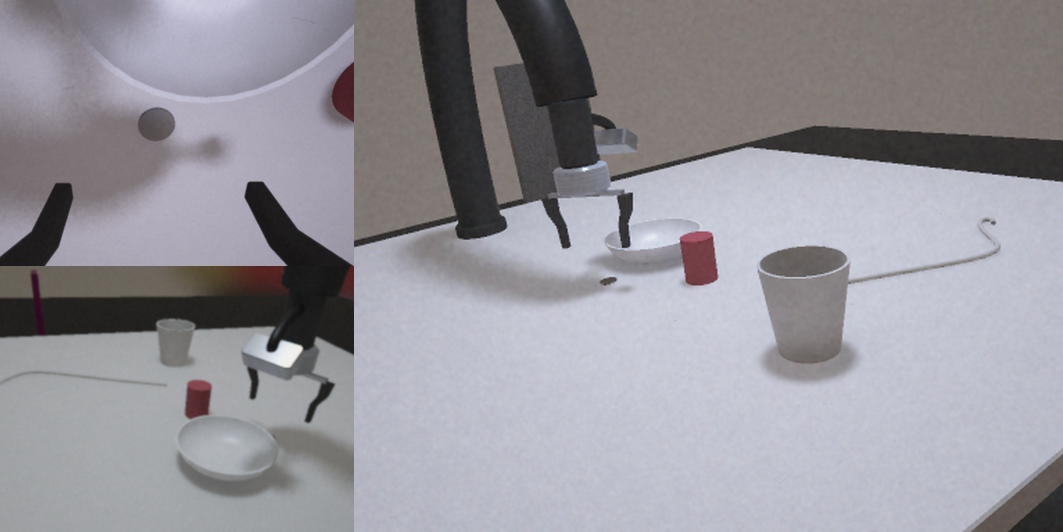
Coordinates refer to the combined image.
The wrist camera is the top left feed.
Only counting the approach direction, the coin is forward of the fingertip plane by 5.0 cm.
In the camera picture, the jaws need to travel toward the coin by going up.
